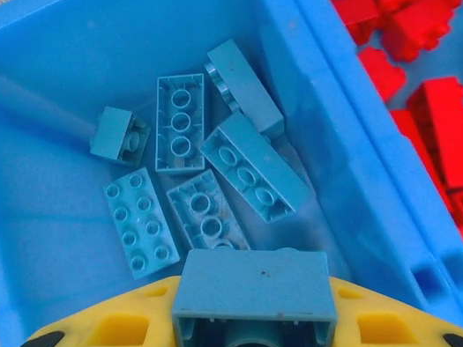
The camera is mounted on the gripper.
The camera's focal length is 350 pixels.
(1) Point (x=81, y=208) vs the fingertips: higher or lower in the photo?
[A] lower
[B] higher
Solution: B
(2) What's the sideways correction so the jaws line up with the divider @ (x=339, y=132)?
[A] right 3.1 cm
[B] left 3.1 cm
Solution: A
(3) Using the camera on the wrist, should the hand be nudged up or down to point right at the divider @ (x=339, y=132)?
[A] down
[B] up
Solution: B
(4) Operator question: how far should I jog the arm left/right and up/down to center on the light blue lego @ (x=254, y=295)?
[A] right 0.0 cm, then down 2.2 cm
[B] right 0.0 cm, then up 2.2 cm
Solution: B
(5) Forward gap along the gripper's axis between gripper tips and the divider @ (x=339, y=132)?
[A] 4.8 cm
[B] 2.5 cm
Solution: A
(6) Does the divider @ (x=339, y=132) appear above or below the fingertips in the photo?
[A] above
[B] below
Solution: A
